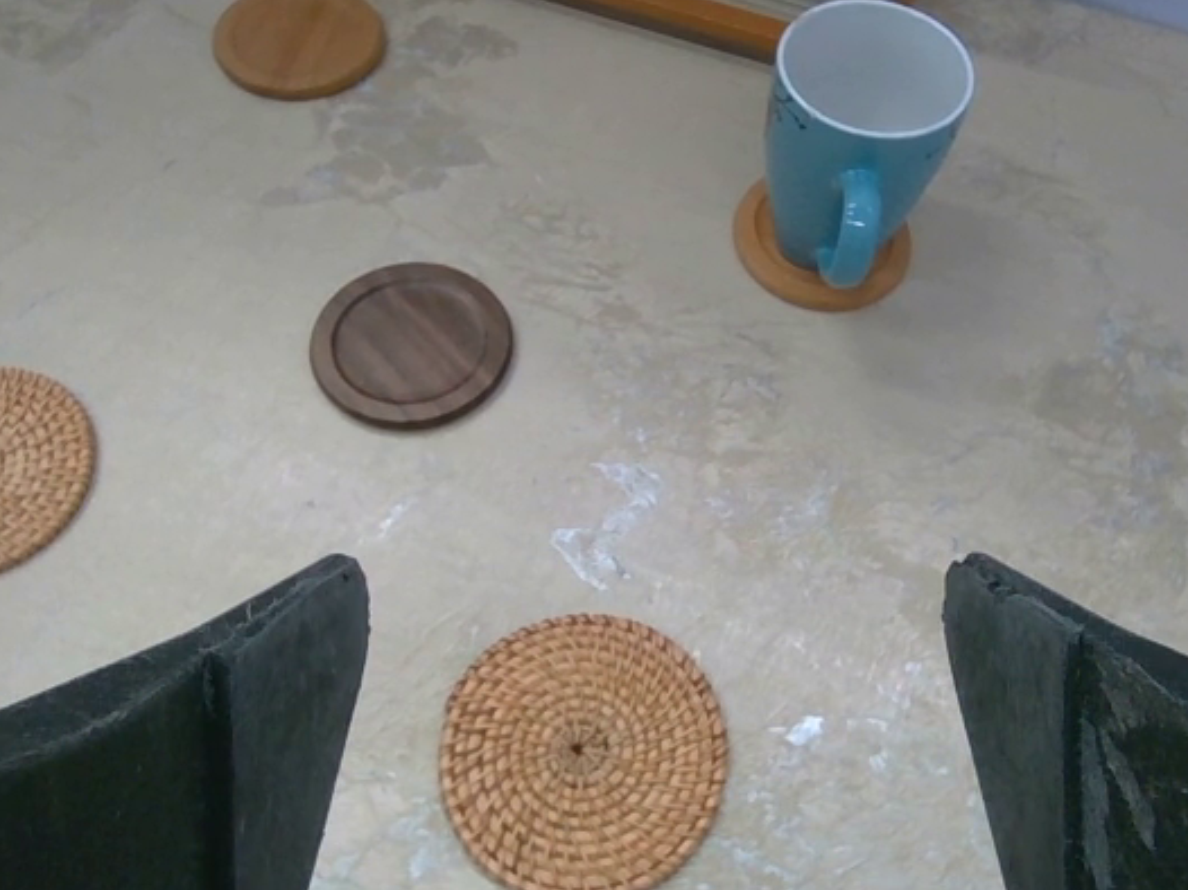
How wide should I open the fingers to get around the dark brown coaster at pixel [412, 344]?
approx. 91 mm
How far are the dark brown coaster at pixel [412, 344] and the smooth tan coaster at pixel [301, 39] from each other?
approx. 215 mm
